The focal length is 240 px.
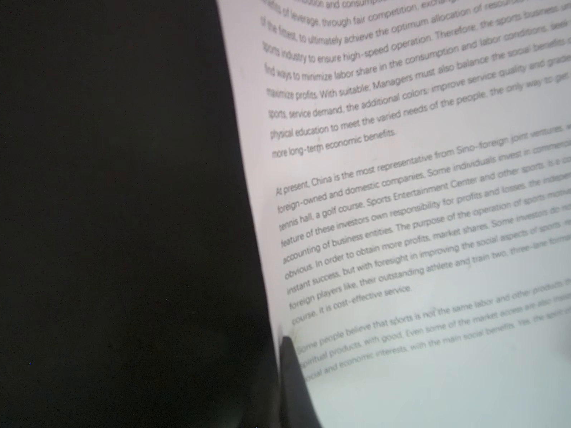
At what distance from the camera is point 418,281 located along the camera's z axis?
0.341ft

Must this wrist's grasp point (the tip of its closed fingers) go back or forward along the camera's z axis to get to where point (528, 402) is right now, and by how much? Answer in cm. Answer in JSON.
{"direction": "forward", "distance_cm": 2.1}

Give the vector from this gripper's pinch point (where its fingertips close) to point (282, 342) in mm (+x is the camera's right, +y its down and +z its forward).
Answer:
(3, -7, -7)

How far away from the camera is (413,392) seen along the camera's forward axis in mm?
111

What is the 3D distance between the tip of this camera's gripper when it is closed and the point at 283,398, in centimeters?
3.0

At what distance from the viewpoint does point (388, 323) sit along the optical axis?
0.106 meters

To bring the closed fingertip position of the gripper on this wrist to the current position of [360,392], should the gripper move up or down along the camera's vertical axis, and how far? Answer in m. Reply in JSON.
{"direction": "down", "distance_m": 0.024}

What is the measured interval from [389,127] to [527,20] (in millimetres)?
63

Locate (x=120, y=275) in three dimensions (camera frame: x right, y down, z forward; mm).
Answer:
(-54, 19, 77)

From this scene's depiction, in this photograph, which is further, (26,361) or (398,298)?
(398,298)

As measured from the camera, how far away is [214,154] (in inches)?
3.34

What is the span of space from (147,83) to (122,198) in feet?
0.117

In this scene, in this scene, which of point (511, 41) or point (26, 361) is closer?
point (26, 361)

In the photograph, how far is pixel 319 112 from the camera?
9.2 cm

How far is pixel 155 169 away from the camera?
0.258 feet

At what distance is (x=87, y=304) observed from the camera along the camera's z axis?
7.4 cm

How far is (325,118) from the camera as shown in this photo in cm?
9.2

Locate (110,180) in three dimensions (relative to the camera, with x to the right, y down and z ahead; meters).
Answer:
(-0.056, -0.010, 0.074)

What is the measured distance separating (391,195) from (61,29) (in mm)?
120

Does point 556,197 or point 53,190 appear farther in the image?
point 556,197

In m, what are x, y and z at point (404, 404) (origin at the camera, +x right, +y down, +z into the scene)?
(0.054, 0.081, 0.111)

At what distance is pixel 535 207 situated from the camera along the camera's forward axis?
0.103m

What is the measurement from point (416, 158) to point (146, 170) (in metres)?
0.100

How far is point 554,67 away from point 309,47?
9.6 centimetres

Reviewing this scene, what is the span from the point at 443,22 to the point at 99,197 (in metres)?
0.135
